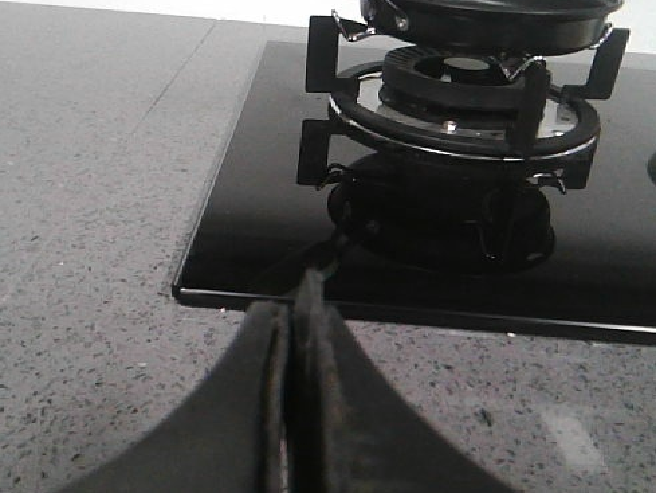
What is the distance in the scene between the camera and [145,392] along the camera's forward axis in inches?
8.12

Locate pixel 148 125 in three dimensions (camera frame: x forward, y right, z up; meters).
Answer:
(0.404, -0.113, 0.076)

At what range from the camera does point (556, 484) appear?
0.19 metres

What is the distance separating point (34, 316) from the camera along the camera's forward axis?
23.4cm

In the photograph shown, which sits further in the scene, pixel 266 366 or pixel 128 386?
pixel 128 386

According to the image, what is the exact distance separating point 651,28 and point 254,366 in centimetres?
73.2

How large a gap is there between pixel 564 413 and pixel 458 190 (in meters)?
0.15

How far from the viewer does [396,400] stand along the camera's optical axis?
8.8 cm

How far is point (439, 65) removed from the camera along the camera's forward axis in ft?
1.44

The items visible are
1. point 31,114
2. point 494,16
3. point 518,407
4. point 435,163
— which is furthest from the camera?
point 31,114

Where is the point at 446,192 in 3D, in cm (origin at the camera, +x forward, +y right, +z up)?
(34.5, 6.2, 2.8)

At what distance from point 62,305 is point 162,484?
194mm

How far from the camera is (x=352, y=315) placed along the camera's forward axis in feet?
0.83

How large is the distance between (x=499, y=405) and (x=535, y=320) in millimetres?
49

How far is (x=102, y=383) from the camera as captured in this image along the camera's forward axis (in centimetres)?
20.8

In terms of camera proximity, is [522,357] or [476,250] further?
[476,250]

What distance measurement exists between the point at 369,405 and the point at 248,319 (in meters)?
0.04

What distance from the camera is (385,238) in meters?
0.30

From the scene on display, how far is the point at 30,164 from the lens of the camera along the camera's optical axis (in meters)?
0.34

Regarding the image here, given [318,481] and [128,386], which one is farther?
[128,386]

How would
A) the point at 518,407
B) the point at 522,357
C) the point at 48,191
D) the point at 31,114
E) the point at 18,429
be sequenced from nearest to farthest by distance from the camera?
the point at 18,429 → the point at 518,407 → the point at 522,357 → the point at 48,191 → the point at 31,114

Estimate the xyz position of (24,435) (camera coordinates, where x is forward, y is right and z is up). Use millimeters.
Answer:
(188, -86, -53)

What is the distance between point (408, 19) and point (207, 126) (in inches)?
5.51
